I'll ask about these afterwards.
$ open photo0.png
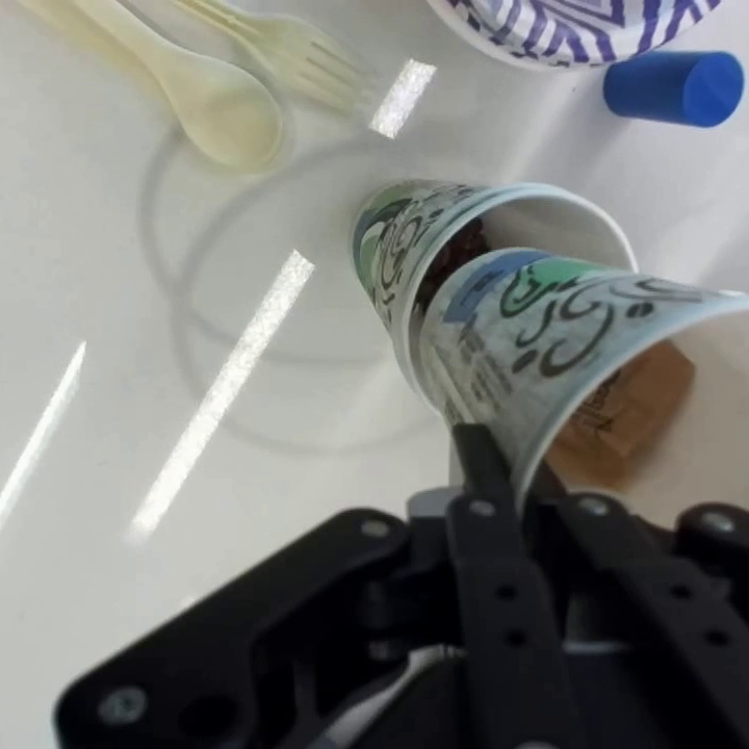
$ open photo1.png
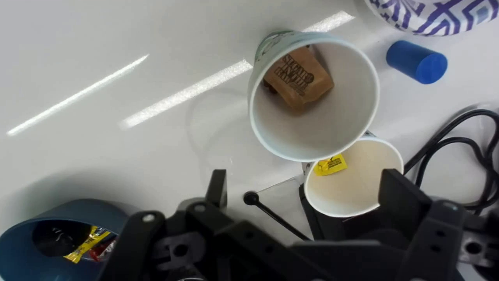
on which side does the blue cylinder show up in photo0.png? Right.
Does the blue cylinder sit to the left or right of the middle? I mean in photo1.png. Right.
